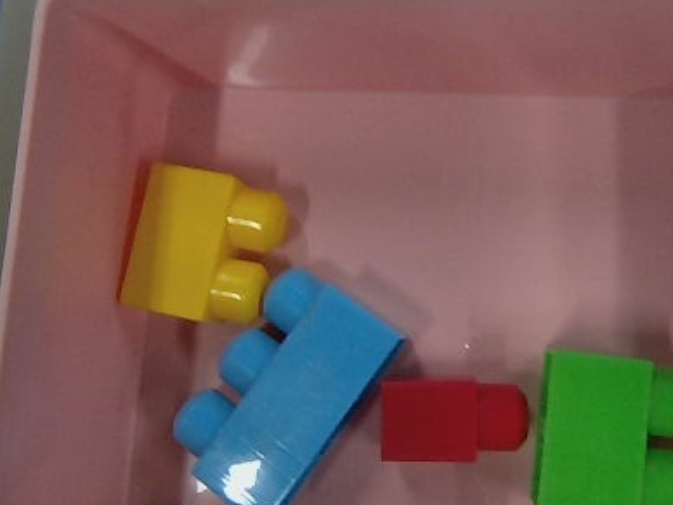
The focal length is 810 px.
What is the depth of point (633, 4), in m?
0.272
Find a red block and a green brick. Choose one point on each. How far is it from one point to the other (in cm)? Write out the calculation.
Red block: pixel (432, 419), depth ≈ 31.6 cm
Green brick: pixel (601, 410), depth ≈ 31.0 cm
Gap in the image plane ≈ 6.4 cm
Depth gap = 31.6 − 31.0 = 0.6 cm
Total distance = √(gap in the image plane² + depth gap²) = √(6.4² + 0.6²) = 6.4 cm
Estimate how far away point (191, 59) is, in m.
0.351
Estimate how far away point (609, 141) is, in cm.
35.4
